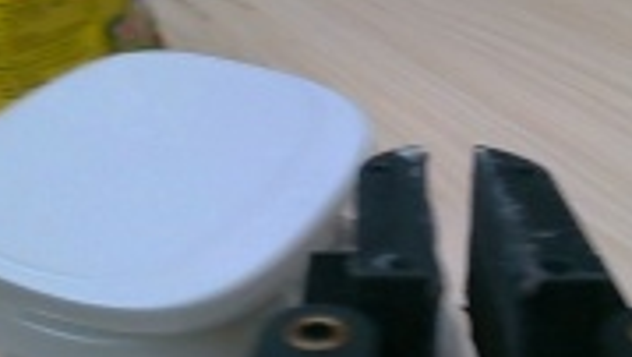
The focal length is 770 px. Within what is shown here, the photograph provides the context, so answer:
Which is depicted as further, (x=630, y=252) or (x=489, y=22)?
(x=489, y=22)

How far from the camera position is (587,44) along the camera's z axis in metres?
0.380

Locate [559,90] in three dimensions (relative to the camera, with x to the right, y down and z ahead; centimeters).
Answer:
(11.5, -4.1, 35.2)

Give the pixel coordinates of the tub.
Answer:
[153, 167]

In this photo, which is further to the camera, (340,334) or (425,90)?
(425,90)

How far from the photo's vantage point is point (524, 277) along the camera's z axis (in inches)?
2.90

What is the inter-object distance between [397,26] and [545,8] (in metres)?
0.083

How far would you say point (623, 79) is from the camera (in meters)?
0.352

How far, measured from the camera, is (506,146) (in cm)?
32.4

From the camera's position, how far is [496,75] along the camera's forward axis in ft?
1.214

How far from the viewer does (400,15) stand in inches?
16.98

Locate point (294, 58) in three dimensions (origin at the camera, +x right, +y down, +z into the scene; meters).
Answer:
(-0.010, -0.064, 0.408)

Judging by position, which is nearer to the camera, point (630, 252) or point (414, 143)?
point (630, 252)

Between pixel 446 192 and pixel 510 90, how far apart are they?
0.080 meters

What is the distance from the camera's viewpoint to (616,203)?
0.287m

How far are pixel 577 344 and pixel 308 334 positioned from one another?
0.085 feet

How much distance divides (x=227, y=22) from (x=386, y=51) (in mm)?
104

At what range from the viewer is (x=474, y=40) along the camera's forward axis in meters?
0.399
